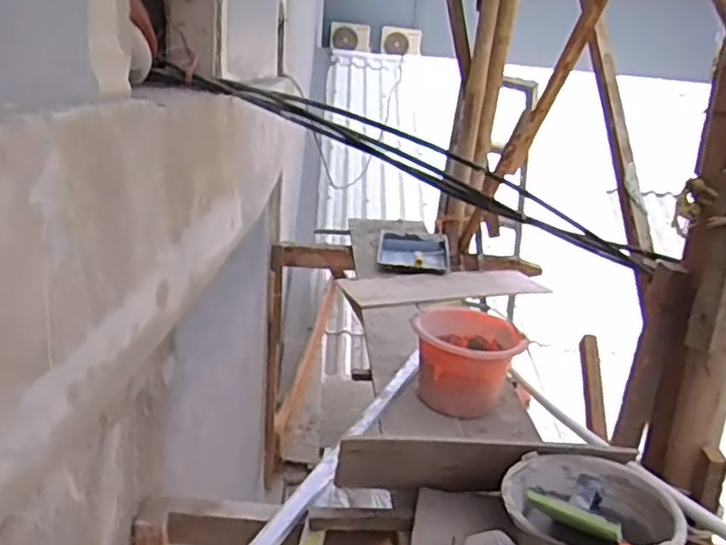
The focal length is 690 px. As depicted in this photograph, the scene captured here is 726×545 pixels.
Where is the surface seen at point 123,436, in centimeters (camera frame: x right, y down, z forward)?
(-40.7, 27.9, 118.6)

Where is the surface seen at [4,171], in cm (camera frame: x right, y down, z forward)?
(-34.1, -9.6, 66.7)

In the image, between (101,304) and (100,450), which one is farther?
(100,450)

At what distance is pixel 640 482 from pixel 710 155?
555 millimetres

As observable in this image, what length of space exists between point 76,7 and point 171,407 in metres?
0.871

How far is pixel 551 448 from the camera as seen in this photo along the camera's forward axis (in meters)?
1.133

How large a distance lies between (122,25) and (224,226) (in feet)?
2.121

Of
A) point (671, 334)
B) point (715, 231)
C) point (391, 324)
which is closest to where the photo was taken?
point (715, 231)

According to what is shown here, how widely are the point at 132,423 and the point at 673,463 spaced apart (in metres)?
0.959

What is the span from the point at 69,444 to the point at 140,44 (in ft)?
2.771

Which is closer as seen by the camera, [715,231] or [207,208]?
[715,231]

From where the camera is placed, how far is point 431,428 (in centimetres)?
163.2

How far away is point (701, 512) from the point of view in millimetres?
1029

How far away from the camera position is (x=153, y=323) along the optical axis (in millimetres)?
1142

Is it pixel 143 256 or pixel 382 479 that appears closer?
pixel 143 256

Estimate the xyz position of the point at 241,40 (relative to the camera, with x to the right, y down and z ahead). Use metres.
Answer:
(-0.372, -0.712, 2.126)

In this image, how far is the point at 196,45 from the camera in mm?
1552

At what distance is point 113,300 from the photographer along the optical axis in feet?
3.113

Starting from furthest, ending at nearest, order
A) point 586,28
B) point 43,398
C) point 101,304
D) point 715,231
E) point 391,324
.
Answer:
point 391,324 → point 586,28 → point 715,231 → point 101,304 → point 43,398

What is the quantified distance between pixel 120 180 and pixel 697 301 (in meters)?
0.892

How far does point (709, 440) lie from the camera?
113.8 cm

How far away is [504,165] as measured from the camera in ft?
8.372

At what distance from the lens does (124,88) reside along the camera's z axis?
1.011 metres
